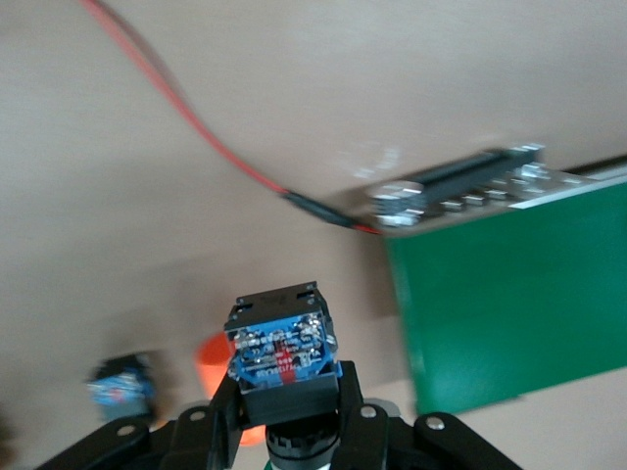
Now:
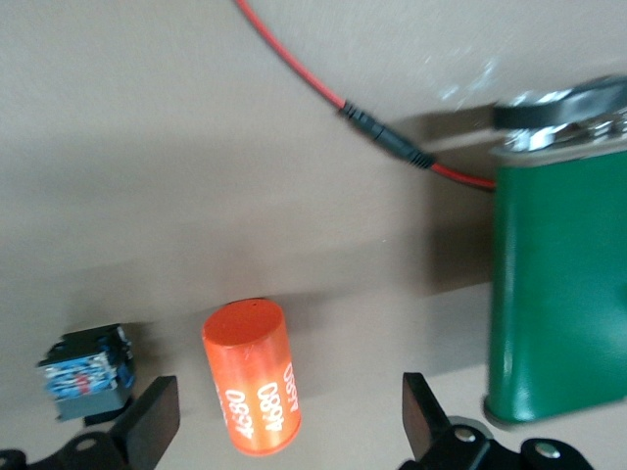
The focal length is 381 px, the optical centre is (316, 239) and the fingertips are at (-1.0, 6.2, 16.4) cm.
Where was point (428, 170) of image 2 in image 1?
[354, 229]
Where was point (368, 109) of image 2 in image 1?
[302, 190]
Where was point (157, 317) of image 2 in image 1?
[167, 345]
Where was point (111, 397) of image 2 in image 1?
[140, 404]
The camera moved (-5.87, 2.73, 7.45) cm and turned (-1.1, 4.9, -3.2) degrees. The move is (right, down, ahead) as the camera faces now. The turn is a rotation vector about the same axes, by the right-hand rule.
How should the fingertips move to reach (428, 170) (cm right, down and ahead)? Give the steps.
Same point in image 1: (354, 229)
Lens distortion: small
With the camera's turn undone = (354, 229) rotated by (1.1, -4.9, 3.2) degrees = (322, 223)
Disparity in x = 322 - 428 = -106 px
Pixels from centre = 322 - 316 = 6 px
Depth = (focal length × move right - pixels from centre × move ahead) / disparity = (381 × (-5.87) - 6 × 7.45) / (-106) = (-2236.47 - 44.7) / (-106) = -2281.17 / (-106) = 21.5 cm
Right of the camera = (x - centre x) × depth / focal length = (428 - 316) × 21.5 / 381 = 6.3 cm
Down from the camera = (y - centre y) × depth / focal length = (170 - 239) × 21.5 / 381 = -3.9 cm
From the fingertips = (right, down, depth) - fingertips = (6.3, -3.9, 21.5) - (-1.0, 6.2, 16.4) = (7.3, -10.1, 5.1) cm
Would closing now pinch that exact spot? no
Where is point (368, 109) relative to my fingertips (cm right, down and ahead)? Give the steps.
Same point in image 1: (302, 190)
Lens distortion: small
With the camera's turn undone = (302, 190) rotated by (1.1, -4.9, 3.2) degrees = (272, 181)
Disparity in x = 272 - 368 = -96 px
Pixels from centre = 272 - 316 = -44 px
Depth = (focal length × move right - pixels from centre × move ahead) / disparity = (381 × (-5.87) - (-44) × 7.45) / (-96) = (-2236.47 - (-327.8)) / (-96) = -1908.67 / (-96) = 19.9 cm
Right of the camera = (x - centre x) × depth / focal length = (368 - 316) × 19.9 / 381 = 2.7 cm
Down from the camera = (y - centre y) × depth / focal length = (109 - 239) × 19.9 / 381 = -6.8 cm
From the fingertips = (right, down, depth) - fingertips = (2.7, -6.8, 19.9) - (-1.0, 6.2, 16.4) = (3.7, -13.0, 3.5) cm
Would closing now pinch that exact spot? no
